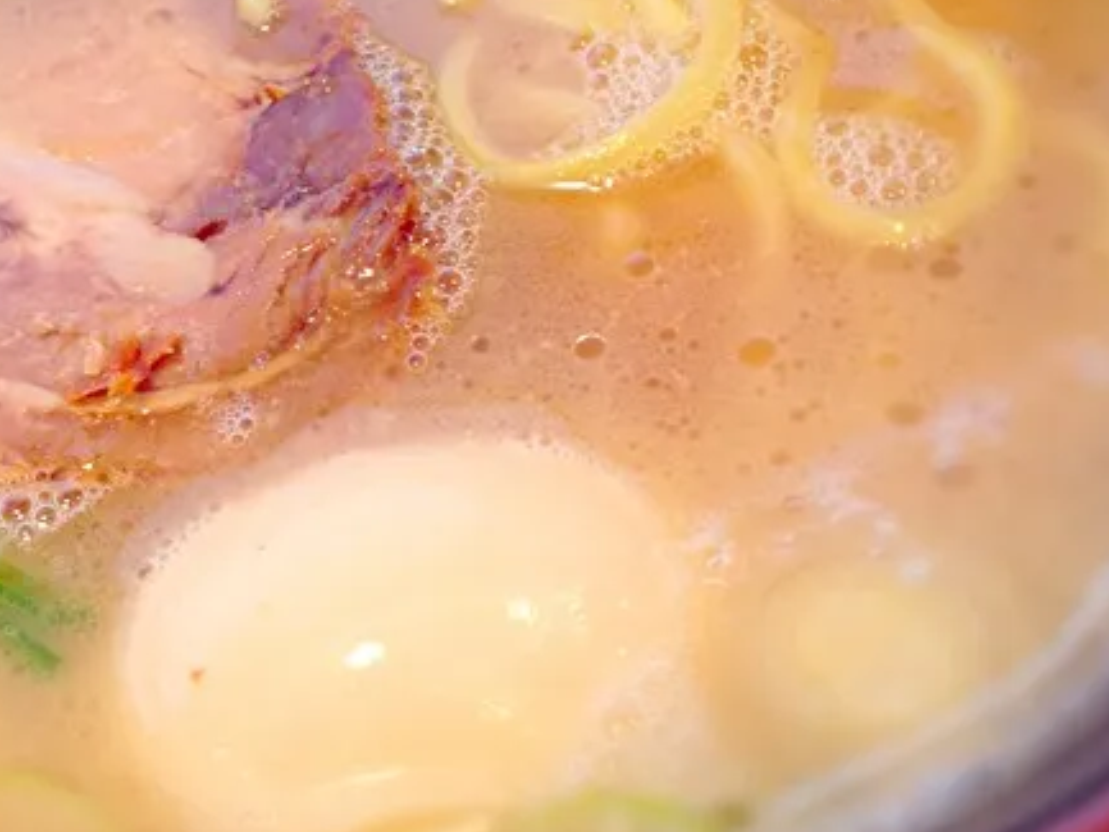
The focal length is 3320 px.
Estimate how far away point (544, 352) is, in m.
0.29
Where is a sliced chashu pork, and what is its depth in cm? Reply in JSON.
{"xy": [60, 231], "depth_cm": 31.1}
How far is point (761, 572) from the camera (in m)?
0.27
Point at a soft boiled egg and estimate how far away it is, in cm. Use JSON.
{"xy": [398, 641], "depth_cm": 27.1}
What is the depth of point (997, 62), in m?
0.31
